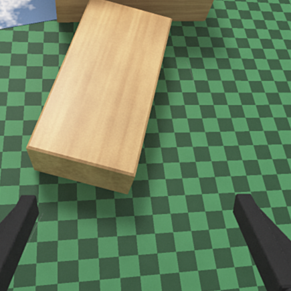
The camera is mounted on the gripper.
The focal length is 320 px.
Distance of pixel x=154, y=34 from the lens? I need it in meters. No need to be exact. 0.19
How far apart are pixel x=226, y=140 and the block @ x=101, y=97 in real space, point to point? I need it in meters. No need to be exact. 0.09
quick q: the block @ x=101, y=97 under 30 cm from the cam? Yes.
